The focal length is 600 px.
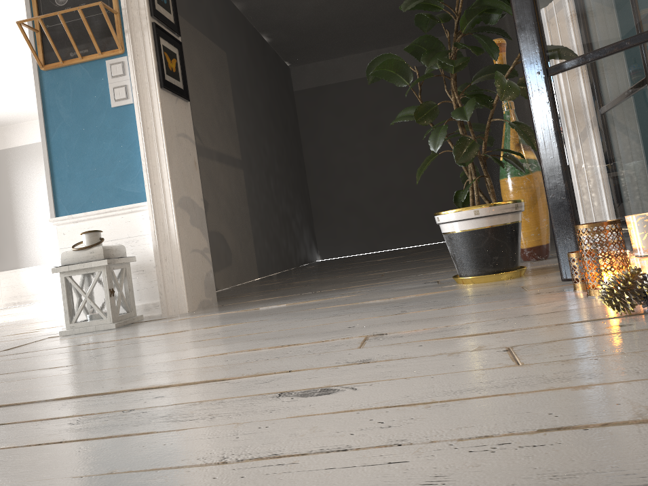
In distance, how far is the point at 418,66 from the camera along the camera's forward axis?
28.7ft

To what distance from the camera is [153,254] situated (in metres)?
3.13

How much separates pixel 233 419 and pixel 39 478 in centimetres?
27

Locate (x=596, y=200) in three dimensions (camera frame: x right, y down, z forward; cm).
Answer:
(80, -13, 177)

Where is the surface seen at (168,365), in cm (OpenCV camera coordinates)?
(-39, 30, 153)

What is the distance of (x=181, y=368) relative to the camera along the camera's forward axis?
4.79ft

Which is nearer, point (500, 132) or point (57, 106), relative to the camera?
point (57, 106)

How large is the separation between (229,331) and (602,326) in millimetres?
1212

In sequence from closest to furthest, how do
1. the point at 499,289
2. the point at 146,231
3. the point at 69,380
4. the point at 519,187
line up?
the point at 69,380 → the point at 499,289 → the point at 519,187 → the point at 146,231

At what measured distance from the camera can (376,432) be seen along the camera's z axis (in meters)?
0.77

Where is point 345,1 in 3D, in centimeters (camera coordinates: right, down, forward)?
(25, -282, 684)

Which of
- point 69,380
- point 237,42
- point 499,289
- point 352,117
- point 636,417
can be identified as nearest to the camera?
point 636,417

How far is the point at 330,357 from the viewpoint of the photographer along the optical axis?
1.30 meters

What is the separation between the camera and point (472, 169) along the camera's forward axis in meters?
2.41

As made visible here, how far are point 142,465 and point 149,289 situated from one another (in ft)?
8.03

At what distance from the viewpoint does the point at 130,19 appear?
308cm

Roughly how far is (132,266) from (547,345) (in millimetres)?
2482

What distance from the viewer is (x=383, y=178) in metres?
8.89

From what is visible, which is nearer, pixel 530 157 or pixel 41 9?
pixel 530 157

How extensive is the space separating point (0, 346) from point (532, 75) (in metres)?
2.55

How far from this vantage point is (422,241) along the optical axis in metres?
8.82

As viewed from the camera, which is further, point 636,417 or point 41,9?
point 41,9

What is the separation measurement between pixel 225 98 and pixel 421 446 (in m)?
5.32
